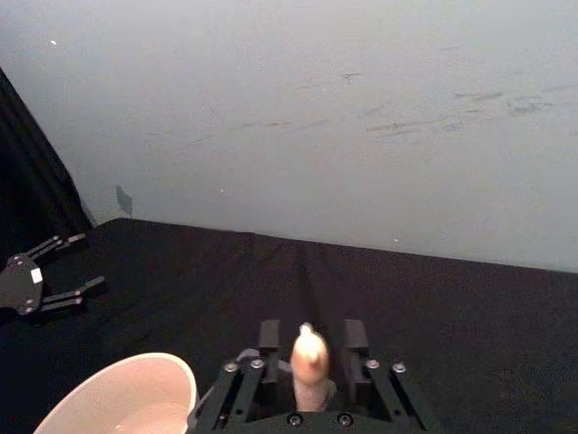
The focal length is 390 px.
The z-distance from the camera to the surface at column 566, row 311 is 32.8 cm.
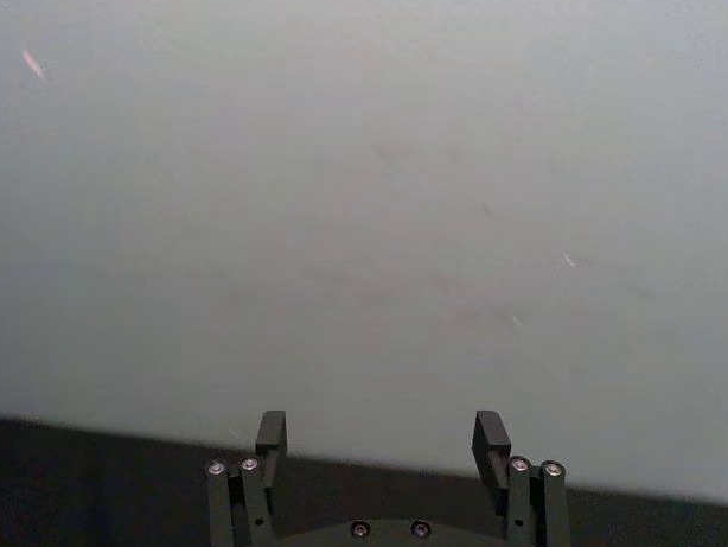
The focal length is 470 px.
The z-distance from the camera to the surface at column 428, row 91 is 34.2 cm.
